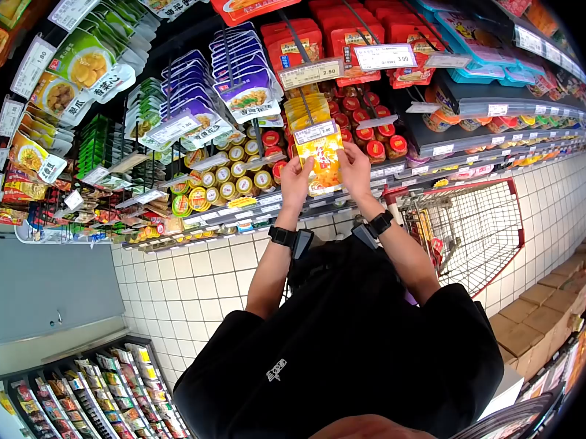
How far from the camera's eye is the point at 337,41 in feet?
1.082

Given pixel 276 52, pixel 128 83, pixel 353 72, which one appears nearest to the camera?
pixel 128 83

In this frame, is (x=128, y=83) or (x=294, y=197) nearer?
(x=128, y=83)

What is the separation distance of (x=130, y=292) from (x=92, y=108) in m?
2.134

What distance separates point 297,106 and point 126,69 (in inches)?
16.76

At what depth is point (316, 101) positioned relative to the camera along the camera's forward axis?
528mm

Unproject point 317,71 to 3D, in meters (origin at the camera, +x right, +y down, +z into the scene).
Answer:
(0.042, -0.224, 0.290)

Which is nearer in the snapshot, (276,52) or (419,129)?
(276,52)

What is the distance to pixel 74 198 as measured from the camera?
376mm

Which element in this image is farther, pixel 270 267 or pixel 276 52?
pixel 270 267

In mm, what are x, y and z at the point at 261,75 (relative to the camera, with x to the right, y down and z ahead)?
(-52, -264, 352)

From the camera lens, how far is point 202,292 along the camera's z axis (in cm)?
172.4

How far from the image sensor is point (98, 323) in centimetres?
149.8

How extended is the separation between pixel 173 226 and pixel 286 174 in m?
1.137

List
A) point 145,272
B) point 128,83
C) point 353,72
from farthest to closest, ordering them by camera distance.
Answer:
point 145,272 > point 353,72 > point 128,83

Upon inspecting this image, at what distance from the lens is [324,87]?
710 mm

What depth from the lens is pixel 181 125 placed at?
34.0 cm

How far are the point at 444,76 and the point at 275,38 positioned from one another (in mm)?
396

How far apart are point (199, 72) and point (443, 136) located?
782 millimetres

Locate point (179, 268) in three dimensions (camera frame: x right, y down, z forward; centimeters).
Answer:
(-100.7, 44.6, 181.5)

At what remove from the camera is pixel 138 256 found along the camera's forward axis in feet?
6.148

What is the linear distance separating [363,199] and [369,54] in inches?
11.77

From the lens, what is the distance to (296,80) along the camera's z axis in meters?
0.303
